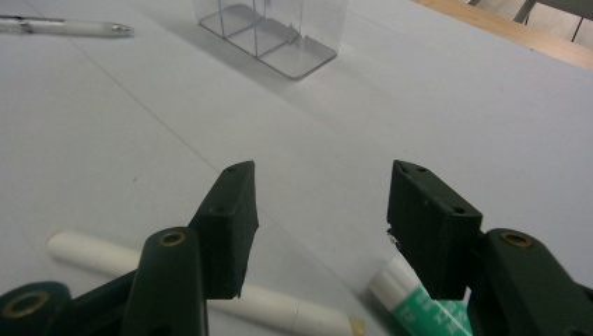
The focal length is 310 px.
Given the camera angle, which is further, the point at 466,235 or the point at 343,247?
the point at 343,247

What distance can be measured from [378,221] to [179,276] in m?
0.130

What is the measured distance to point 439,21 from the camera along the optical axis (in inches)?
12.20

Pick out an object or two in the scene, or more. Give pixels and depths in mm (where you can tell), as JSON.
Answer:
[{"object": "white stick", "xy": [90, 252], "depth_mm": 136}, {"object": "clear box", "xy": [272, 31]}, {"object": "green-and-white tube", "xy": [411, 297], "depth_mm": 121}]

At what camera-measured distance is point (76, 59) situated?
24.0 centimetres

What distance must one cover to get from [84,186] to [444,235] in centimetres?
18.3

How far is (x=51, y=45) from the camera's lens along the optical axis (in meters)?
0.250

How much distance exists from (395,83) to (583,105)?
150 millimetres

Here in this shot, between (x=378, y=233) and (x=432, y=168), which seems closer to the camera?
(x=378, y=233)

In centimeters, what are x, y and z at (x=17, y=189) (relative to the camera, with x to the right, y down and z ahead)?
(-15.4, 1.2, 16.7)

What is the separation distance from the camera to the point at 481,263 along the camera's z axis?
0.067 m

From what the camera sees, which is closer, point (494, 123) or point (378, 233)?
point (378, 233)

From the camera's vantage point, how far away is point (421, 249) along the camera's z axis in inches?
3.17

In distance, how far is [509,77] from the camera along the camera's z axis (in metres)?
0.256

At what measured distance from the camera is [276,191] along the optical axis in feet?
0.575

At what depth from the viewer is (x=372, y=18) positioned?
30.6 centimetres

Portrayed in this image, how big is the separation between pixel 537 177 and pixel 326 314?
0.544ft

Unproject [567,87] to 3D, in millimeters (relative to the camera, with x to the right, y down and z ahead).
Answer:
(227, -67, 253)
